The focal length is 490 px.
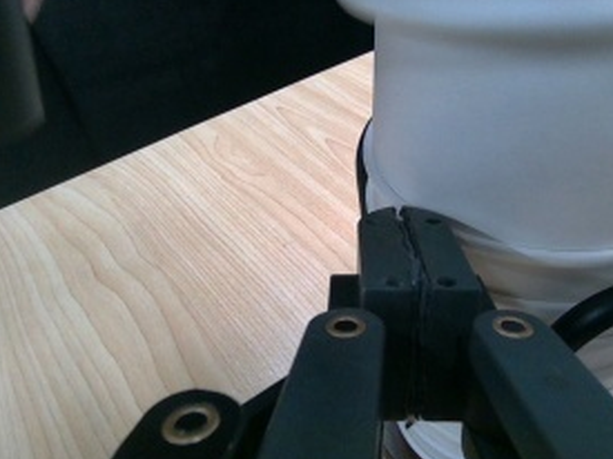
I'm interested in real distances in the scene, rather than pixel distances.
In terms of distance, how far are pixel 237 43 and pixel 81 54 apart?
12.84 inches

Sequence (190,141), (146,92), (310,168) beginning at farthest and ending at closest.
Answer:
(146,92)
(190,141)
(310,168)

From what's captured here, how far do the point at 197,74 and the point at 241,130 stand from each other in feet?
2.66

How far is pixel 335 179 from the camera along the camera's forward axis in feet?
1.10

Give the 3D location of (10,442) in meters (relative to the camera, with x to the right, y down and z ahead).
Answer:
(-0.131, 0.094, 0.231)

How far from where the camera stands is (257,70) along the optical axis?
3.913 feet

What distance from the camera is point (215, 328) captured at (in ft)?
0.84

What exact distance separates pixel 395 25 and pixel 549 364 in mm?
65

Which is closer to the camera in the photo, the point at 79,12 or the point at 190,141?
the point at 190,141

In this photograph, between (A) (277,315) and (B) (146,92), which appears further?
(B) (146,92)

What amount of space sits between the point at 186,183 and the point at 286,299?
0.462 feet

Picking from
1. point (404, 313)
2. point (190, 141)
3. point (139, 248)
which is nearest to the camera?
point (404, 313)

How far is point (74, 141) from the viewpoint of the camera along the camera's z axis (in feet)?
3.60

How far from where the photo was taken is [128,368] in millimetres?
249

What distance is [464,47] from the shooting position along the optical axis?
0.08 metres

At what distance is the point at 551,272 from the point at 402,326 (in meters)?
0.03

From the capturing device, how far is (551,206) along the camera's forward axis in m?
0.09

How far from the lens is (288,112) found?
415mm

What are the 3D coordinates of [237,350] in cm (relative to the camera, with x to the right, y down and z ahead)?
(-3.3, 6.0, 24.5)

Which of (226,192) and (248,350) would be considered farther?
(226,192)

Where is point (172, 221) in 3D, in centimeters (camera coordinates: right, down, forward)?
(-8.7, -0.5, 32.9)

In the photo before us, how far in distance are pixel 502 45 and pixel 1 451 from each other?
258 mm

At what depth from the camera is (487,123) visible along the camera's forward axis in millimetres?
86
